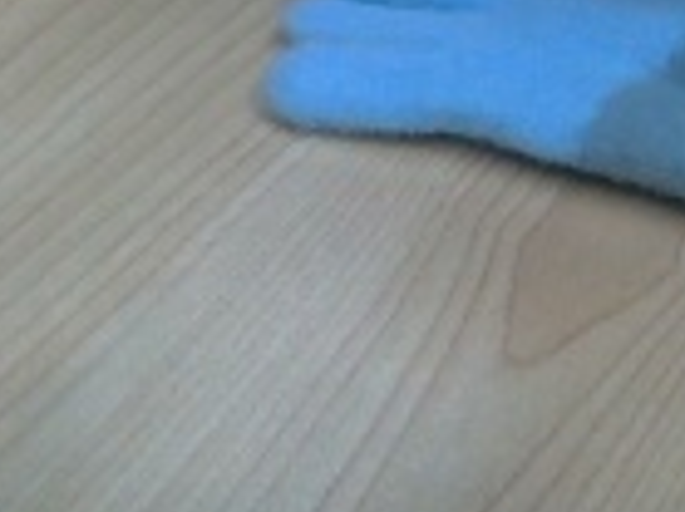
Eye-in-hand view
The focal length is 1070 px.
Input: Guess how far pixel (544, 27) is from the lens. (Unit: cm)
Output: Pixel (544, 27) sits about 19.6 centimetres away.
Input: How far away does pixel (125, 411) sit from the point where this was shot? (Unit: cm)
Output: It's roughly 15.1 centimetres from the lens.
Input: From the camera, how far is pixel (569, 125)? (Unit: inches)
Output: Its depth is about 6.9 inches.
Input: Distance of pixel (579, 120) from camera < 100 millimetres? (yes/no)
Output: No
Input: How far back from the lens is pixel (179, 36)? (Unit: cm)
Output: The camera is 21.0 centimetres from pixel (179, 36).
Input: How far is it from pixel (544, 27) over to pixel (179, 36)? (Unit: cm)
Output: roughly 7.1 centimetres
